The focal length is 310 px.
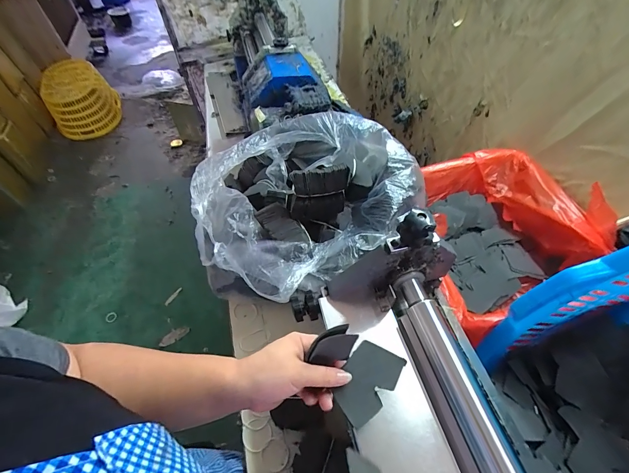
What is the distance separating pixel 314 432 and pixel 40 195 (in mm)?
1912

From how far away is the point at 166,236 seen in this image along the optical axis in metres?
1.52

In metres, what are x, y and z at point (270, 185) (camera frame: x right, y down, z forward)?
(-0.094, -0.110, 0.659)

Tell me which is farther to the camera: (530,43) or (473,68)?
(473,68)

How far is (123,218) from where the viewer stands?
59.41 inches

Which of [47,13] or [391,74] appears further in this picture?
[47,13]

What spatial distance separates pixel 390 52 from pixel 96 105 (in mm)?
1541

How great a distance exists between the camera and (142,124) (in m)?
1.82

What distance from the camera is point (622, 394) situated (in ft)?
1.39

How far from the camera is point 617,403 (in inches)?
16.83

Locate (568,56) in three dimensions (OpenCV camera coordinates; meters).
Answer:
(0.448, -0.316, 0.540)

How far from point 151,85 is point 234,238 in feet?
6.35

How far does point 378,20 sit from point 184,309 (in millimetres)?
1393

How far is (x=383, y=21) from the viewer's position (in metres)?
1.04

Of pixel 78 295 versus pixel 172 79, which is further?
pixel 172 79

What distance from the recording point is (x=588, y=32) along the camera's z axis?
1.643 feet

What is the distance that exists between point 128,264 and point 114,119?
0.86 meters

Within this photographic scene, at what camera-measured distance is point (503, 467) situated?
14.08 inches

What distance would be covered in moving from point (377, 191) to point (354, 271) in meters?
0.19

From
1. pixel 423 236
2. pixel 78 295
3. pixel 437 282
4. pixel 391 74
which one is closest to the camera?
pixel 423 236

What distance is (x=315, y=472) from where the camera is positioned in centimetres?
45.0

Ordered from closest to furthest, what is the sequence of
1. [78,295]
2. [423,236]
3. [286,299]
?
1. [423,236]
2. [286,299]
3. [78,295]

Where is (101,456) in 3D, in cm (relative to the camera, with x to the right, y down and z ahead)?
(-12.1, 12.5, 17.4)
